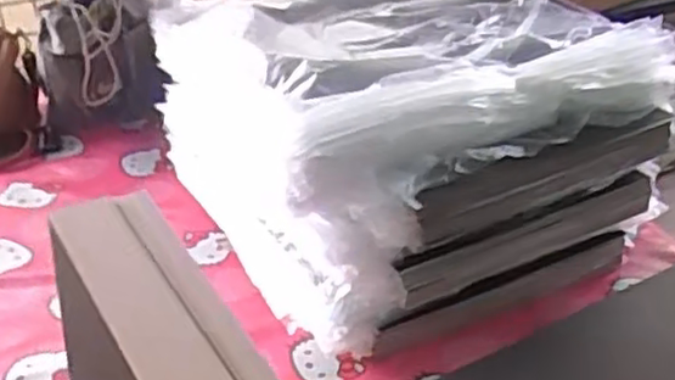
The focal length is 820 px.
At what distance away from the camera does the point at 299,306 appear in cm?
92.9

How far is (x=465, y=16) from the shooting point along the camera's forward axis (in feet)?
3.510

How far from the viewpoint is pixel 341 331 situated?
0.879 meters

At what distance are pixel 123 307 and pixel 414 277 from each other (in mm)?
489

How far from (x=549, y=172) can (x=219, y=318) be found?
57.2 centimetres

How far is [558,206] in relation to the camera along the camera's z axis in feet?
3.082

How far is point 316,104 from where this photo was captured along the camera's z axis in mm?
810

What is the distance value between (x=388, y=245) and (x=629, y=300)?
10.86 inches

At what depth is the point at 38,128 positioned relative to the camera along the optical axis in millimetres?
1331

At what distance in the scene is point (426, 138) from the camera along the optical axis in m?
0.833

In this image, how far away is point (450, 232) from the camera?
2.786 feet

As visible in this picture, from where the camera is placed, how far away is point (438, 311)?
0.913 m

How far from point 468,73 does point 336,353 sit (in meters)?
0.339

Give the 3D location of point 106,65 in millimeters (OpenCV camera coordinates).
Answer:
(-343, -184, 1281)

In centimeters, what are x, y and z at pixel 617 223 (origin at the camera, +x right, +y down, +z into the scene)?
(35.4, 4.2, 101.2)

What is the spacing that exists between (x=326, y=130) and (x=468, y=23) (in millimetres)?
356

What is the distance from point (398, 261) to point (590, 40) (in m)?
0.366

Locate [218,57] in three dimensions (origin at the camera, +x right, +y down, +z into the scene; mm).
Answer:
(-139, -155, 1002)
